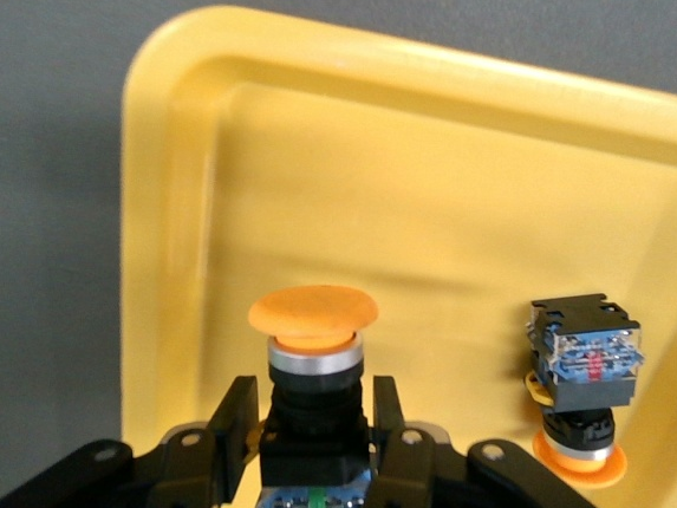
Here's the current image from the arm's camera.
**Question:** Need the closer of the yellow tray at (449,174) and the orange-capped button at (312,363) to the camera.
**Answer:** orange-capped button

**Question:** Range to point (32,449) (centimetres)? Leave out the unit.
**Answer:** 25.1

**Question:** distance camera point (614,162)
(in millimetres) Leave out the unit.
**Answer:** 184

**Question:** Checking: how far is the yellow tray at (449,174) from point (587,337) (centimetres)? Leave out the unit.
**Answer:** 8.6

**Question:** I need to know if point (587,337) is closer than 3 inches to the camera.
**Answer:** No

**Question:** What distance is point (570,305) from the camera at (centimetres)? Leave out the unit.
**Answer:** 20.0

